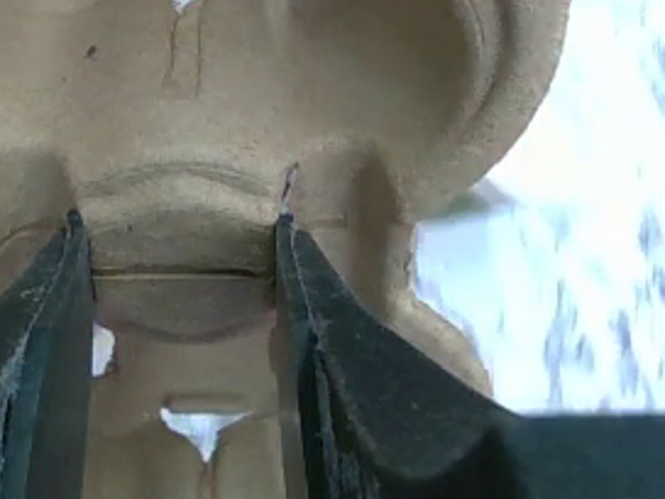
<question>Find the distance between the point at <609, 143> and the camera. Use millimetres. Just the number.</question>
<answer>764</answer>
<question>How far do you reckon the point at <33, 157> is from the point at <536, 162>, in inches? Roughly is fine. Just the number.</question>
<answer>25</answer>
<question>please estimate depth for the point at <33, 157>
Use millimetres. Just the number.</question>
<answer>140</answer>
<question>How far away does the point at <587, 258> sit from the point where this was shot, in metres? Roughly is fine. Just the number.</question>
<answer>0.72</answer>
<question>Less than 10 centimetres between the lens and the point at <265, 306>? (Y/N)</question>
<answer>N.</answer>
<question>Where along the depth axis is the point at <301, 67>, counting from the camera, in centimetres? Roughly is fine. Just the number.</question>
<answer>15</answer>
